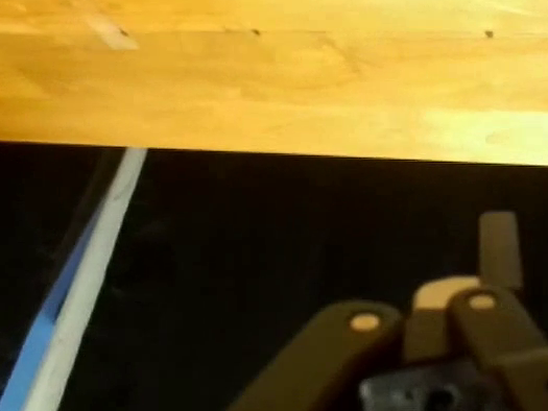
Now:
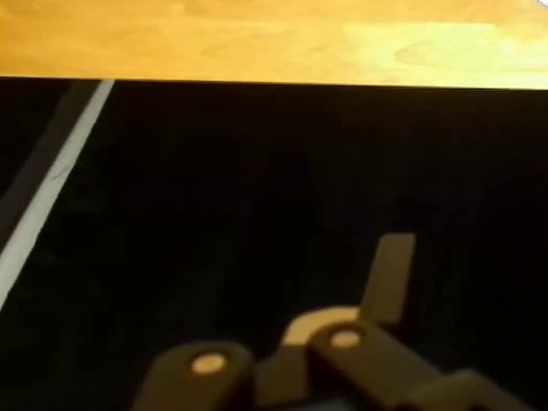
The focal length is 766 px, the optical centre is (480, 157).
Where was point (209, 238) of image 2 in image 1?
[281, 276]
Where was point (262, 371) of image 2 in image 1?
on the gripper
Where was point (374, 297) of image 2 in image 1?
on the gripper
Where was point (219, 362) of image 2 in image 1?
on the gripper
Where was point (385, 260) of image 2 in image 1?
on the gripper
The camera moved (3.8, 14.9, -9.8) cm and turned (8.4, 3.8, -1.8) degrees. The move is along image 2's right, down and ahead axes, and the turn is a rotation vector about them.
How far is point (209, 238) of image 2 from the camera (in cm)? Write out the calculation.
Match in image 1: (281, 276)
Lens distortion: small
Corrected for the turn = (281, 276) rotated by (-8.4, -3.8, 1.8) degrees = (212, 391)
Shift in y = 391 - 238 = 153 px
Pixels from centre = 391 - 157 = 234 px
Depth = (focal length · move down - pixels from centre · move ahead) / shift = (766 · 14.9 - 234 · (-9.8)) / 153 = (11413.4 - (-2293.2)) / 153 = 13706.6 / 153 = 89.6 cm
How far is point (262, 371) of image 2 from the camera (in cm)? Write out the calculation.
Match in image 1: it moves with the camera, so can't triangulate
Depth by eye ≈ 11.4 cm
